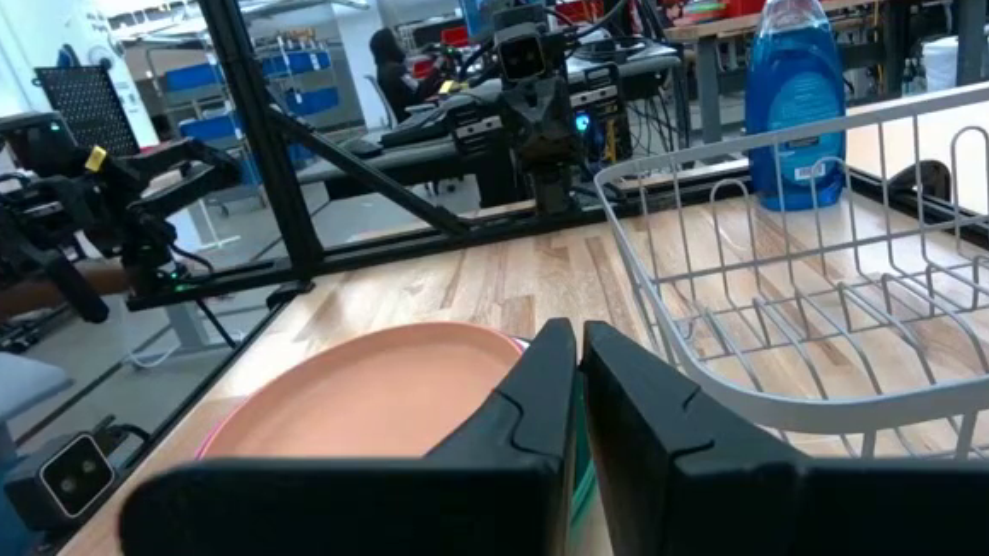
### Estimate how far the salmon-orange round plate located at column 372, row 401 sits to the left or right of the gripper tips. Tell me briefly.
Just about 11.8 centimeters left.

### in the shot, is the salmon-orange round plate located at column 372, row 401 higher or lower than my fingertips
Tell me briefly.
In the shot, the salmon-orange round plate located at column 372, row 401 appears lower than the fingertips.

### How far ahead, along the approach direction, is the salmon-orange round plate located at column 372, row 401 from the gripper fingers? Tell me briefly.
Roughly 22.5 centimeters ahead of the tips.

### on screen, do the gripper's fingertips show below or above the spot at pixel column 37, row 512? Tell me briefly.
The gripper's fingertips appear above the spot at pixel column 37, row 512 in the frame.

